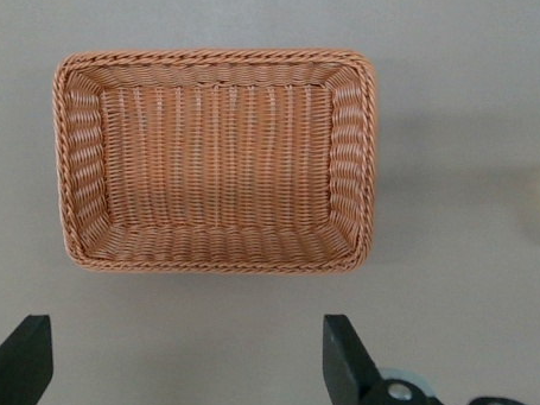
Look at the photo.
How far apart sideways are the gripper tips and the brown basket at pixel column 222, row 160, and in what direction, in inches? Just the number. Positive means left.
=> -0.6
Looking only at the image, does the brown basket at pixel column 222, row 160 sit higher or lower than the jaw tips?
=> higher
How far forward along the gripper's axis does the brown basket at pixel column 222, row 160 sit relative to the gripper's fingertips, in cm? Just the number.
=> 39.6
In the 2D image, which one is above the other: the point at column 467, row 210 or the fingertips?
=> the point at column 467, row 210
